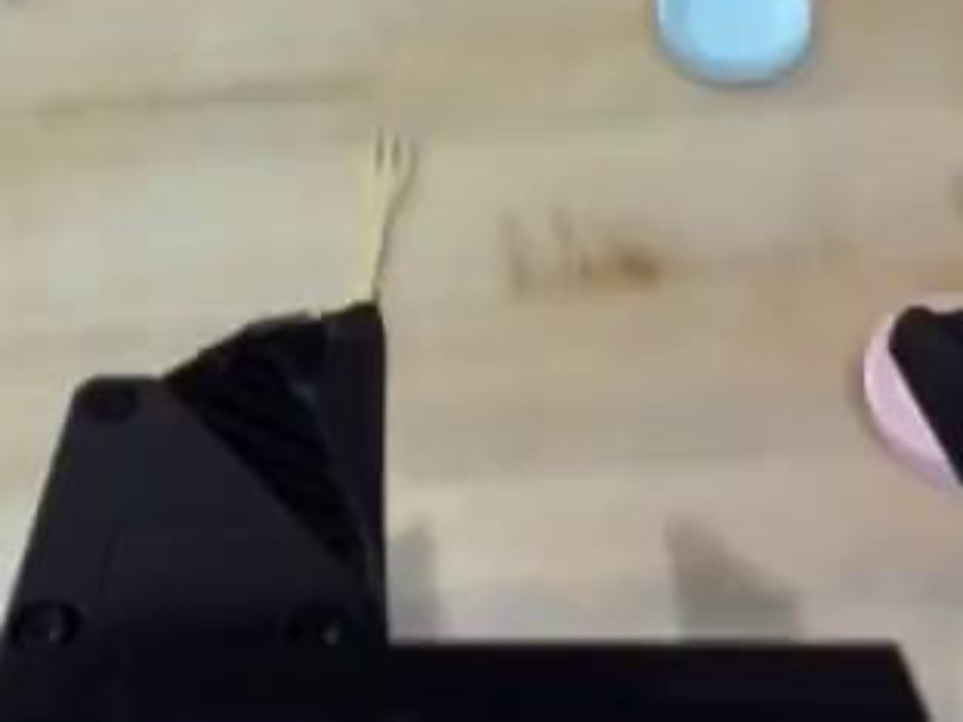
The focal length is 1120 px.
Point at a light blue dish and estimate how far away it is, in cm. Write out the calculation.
Pixel: (736, 4)
Edge pixels: (658, 13), (810, 13)
Apparent size = 810 - 658 = 152 px
True size ≈ 7.8 cm
Distance = focal length · true size / apparent size = 1120 · 7.8 / 152 = 57.5 cm
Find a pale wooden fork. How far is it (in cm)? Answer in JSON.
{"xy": [390, 155], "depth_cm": 57.7}
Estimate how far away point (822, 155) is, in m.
0.565
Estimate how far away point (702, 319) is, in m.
0.534
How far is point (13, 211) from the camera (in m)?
0.575
